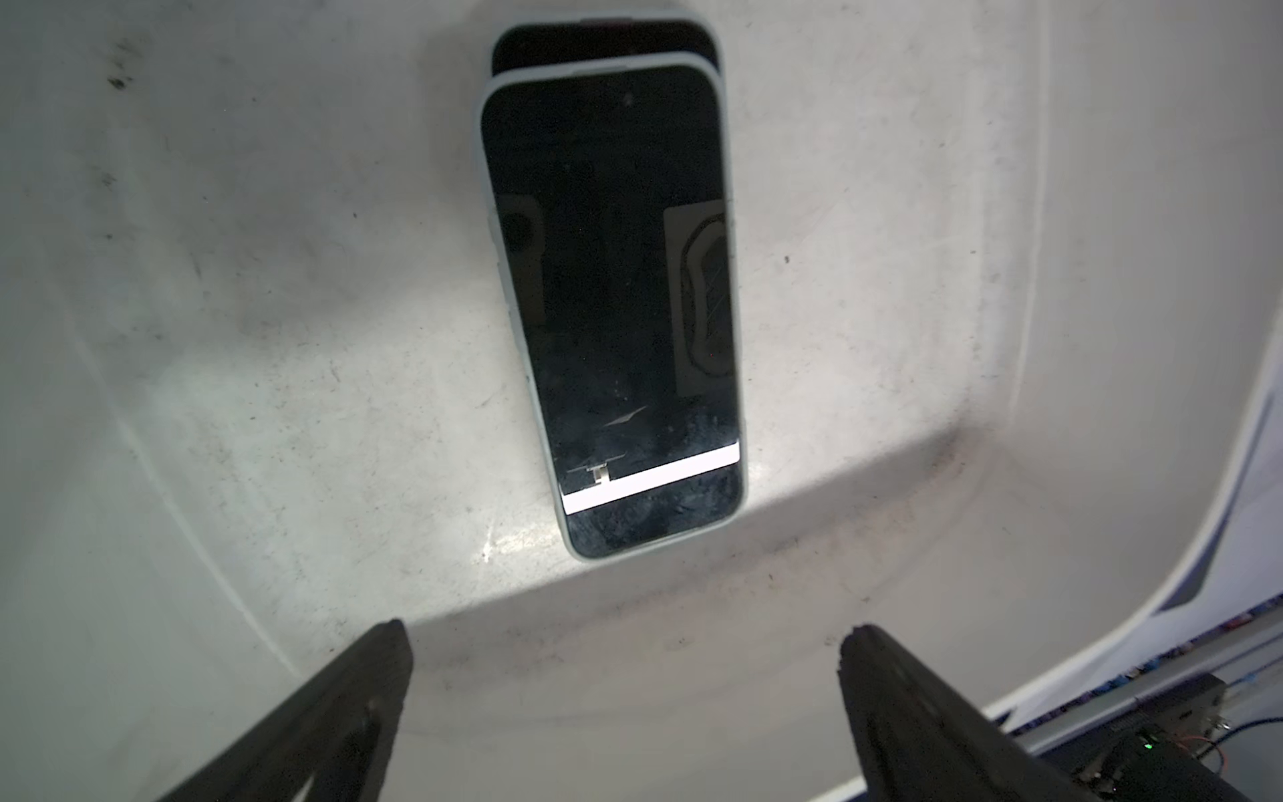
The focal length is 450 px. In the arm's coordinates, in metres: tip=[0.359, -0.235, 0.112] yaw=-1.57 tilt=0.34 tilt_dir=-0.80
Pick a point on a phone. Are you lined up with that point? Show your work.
Phone: pixel (603, 135)
Where the gripper would land: (582, 493)
Error right in the picture ~ 0.010 m
Error up in the picture ~ 0.112 m
Picture right, in the arm's axes = (cos(yaw), sin(yaw)) = (cos(-1.57), sin(-1.57)) = (0.001, -1.000)
Picture up, in the arm's axes = (-sin(yaw), cos(yaw)) = (1.000, 0.001)
Move = error right * picture right + error up * picture up = 0.010 * (0.001, -1.000) + 0.112 * (1.000, 0.001) = (0.112, -0.010) m
Goal = tip + move = (0.359, -0.235) + (0.112, -0.010) = (0.471, -0.245) m
Length of the move = sqrt(0.112**2 + (-0.010)**2) = 0.112 m
Lined up (within 0.02 m)? 0.112 >= 0.02, so no
